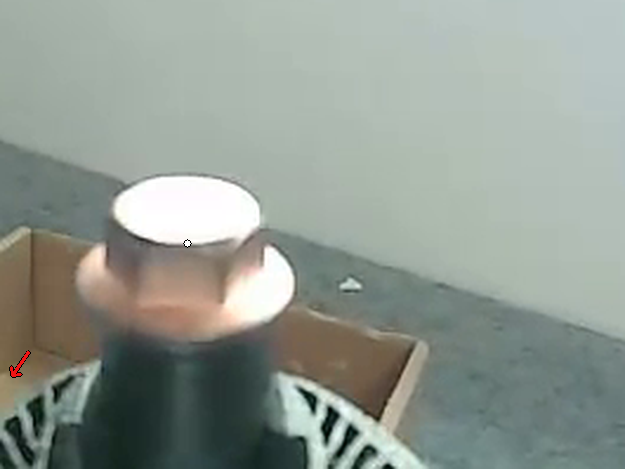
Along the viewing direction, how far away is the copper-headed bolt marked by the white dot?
10.4 cm
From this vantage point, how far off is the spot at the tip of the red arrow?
38.6 cm
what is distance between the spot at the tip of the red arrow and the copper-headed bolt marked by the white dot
30.3 cm
